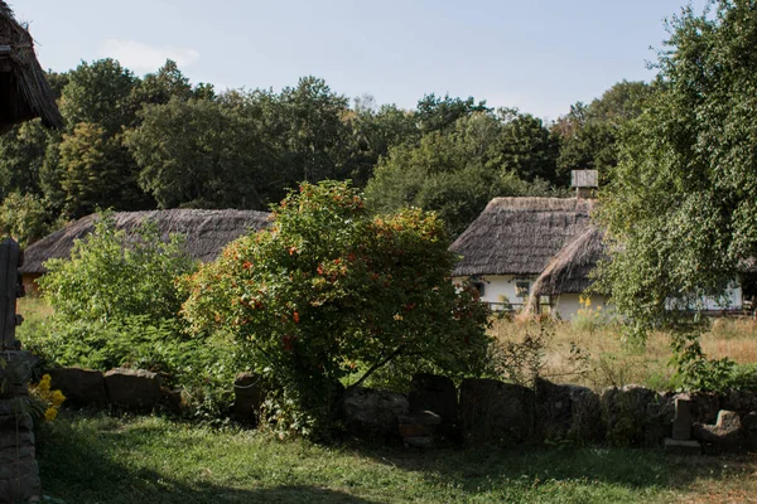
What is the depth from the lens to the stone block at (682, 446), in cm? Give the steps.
Edge pixels: (663, 445), (701, 448)
Actual size across the view ≈ 40.5 cm
Apparent size = √((701 − 663)² + (448 − 445)²) = 38 px
Focal length ≈ 790 px
Depth = focal length × actual size / apparent size = 790 × 40.5 / 38 = 842.0 cm
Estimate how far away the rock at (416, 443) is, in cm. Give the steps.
Edge pixels: (403, 442), (434, 442)
Actual size across the view ≈ 35.9 cm
Apparent size = 434 − 403 = 31 px
Depth = focal length × actual size / apparent size = 790 × 35.9 / 31 = 914.9 cm
